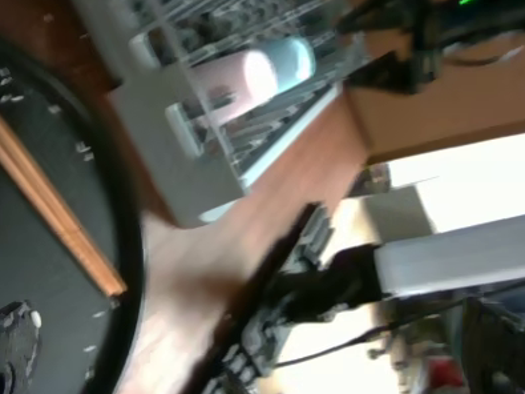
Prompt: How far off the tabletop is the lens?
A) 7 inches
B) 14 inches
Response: B

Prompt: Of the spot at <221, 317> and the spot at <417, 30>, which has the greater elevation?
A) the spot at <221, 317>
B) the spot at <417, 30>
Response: B

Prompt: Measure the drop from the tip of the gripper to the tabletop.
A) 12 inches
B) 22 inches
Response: A

